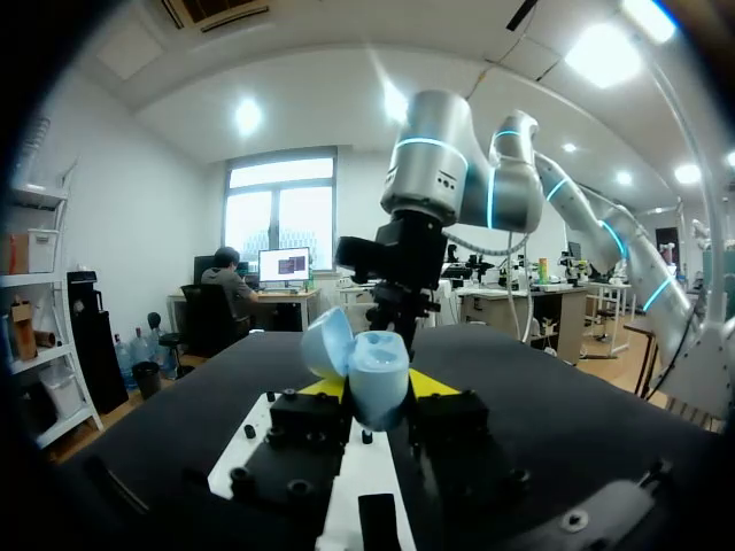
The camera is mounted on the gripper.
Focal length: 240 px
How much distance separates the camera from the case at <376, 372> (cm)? 8.8 centimetres
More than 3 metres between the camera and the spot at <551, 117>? no
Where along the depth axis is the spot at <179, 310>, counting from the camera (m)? 1.889 metres
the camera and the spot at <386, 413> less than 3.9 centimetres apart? no
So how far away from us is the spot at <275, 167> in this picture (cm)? 277.1 centimetres
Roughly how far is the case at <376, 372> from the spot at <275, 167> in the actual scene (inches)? 133.6 inches
